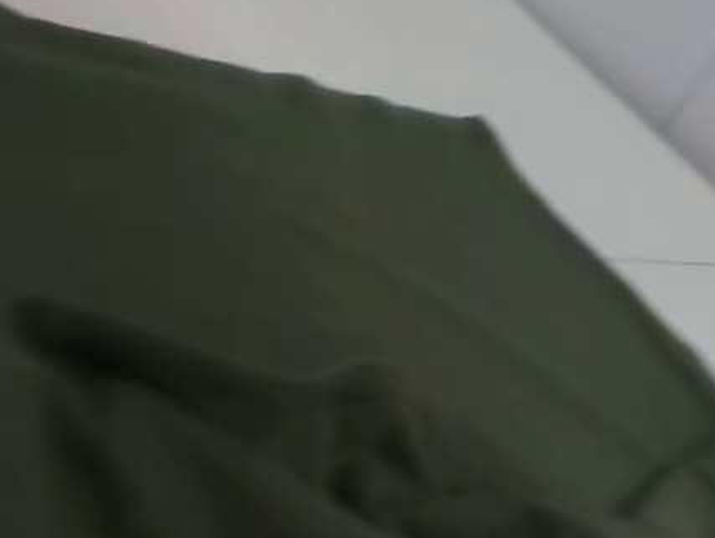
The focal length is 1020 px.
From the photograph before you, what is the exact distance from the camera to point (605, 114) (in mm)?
913

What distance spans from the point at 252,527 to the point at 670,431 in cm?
25.6

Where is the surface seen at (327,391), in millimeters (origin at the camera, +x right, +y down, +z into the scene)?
(-11, 47, 386)

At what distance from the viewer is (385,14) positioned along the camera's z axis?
80.2 cm

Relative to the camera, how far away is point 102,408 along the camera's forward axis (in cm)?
32.1

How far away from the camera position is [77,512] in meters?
0.285

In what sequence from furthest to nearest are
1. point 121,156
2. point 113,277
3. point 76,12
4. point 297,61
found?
point 297,61, point 76,12, point 121,156, point 113,277

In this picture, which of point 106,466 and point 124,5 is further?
point 124,5

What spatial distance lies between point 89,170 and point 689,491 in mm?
297

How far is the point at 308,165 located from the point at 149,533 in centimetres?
26.7

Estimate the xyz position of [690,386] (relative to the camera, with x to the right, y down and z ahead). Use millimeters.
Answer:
(177, 63, 546)

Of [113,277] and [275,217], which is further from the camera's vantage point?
[275,217]

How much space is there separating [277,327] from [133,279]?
6.0 cm

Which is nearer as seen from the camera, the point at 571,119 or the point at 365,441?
the point at 365,441

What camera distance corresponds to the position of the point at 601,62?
3.355ft

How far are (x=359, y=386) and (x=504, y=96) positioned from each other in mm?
455

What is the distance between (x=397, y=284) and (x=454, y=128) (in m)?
0.222

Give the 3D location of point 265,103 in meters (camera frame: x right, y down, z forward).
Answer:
(-0.049, -0.089, 0.549)

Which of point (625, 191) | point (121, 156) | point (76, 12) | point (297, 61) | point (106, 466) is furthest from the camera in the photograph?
point (625, 191)

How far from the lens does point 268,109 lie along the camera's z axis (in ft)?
1.786

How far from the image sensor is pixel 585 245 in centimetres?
63.1

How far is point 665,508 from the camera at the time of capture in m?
0.443

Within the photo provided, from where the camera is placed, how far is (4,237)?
35.9 cm
